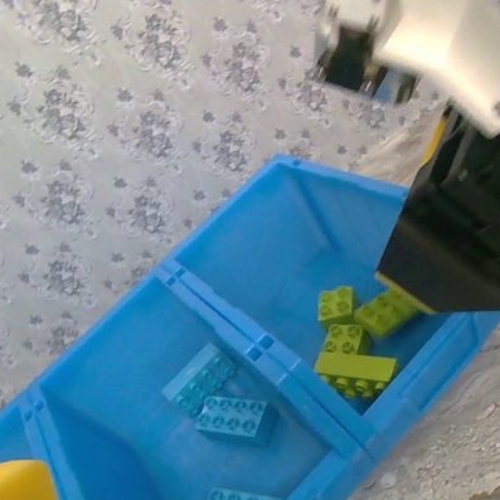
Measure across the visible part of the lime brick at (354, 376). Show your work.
Physical size ≈ 3.4 cm
Edges: (353, 397), (357, 355)
Apparent size = √((357 - 353)² + (397 - 355)²) = 42 px
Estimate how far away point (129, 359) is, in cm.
44.3
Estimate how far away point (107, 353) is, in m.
0.430
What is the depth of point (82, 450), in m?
0.366
